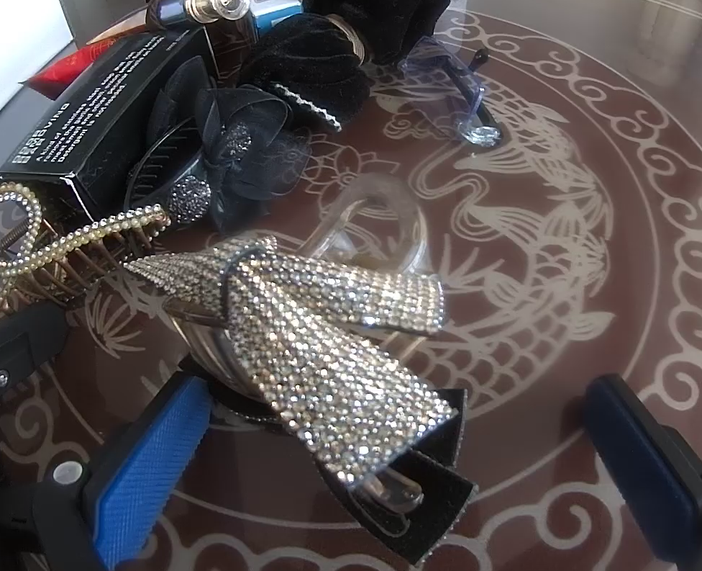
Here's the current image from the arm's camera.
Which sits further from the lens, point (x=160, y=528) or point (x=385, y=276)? point (x=160, y=528)
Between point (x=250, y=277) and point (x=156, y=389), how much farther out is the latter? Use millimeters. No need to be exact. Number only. 46
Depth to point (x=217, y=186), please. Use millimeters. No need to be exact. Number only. 144
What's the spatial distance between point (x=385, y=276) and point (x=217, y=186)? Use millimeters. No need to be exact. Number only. 89
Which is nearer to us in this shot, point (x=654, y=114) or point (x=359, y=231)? point (x=359, y=231)
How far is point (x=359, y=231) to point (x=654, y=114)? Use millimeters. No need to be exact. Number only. 167
